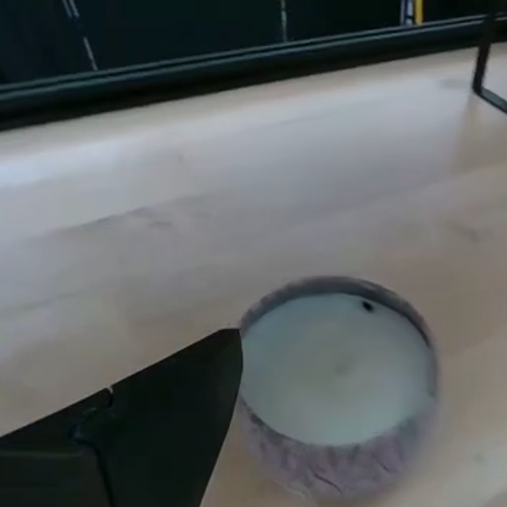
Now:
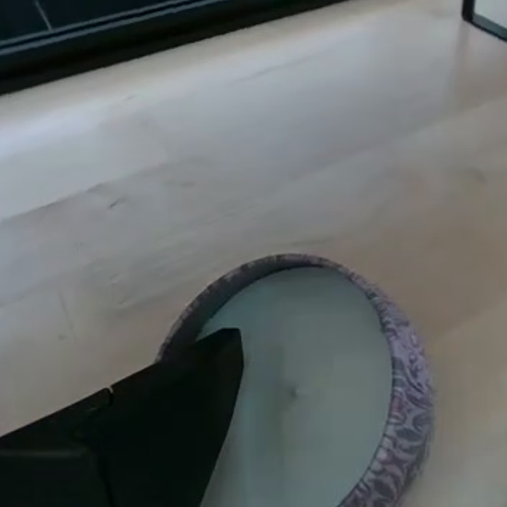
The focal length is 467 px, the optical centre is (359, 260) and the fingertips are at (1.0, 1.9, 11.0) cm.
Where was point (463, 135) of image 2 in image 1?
[461, 195]
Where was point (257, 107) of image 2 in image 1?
[281, 152]
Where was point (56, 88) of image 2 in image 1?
[104, 120]
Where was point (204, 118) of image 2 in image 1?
[235, 158]
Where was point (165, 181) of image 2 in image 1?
[198, 210]
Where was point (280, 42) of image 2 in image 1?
[306, 96]
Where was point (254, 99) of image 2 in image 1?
[279, 146]
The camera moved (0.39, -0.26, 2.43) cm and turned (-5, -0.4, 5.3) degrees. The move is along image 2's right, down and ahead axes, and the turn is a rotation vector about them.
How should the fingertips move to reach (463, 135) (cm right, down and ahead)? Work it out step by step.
In image 1: (461, 195)
Lens distortion: small
With the camera's turn undone = (461, 195) rotated by (5, 0.4, -5.3) degrees = (458, 143)
Parallax in y = 143 − 135 = 8 px, too small to triangulate
Depth by eye ≈ 21.4 cm
Right of the camera = (x − centre x) × depth / focal length = (463 − 359) × 21.4 / 467 = 4.8 cm
Down from the camera = (y − centre y) × depth / focal length = (135 − 260) × 21.4 / 467 = -5.7 cm
Offset = (right, down, depth) − fingertips = (4.8, -5.7, 21.4) − (1.0, 1.9, 11.0) = (3.8, -7.6, 10.4) cm
Between the fingers? no
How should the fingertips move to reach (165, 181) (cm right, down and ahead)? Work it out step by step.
In image 1: (198, 210)
Lens distortion: small
With the camera's turn undone = (198, 210) rotated by (5, 0.4, -5.3) degrees = (194, 184)
Parallax in x = 194 − 165 = 29 px
Pixels from centre = 194 − 359 = -165 px
Depth = (focal length × move right − pixels from centre × move ahead) / parallax = (467 × 0.39 − (-165) × 2.43) / 29 = (182.13 − (-400.95)) / 29 = 583.08 / 29 = 20.1 cm
Right of the camera = (x − centre x) × depth / focal length = (165 − 359) × 20.1 / 467 = -8.3 cm
Down from the camera = (y − centre y) × depth / focal length = (181 − 260) × 20.1 / 467 = -3.4 cm
Offset = (right, down, depth) − fingertips = (-8.3, -3.4, 20.1) − (1.0, 1.9, 11.0) = (-9.3, -5.3, 9.1) cm
Between the fingers? no
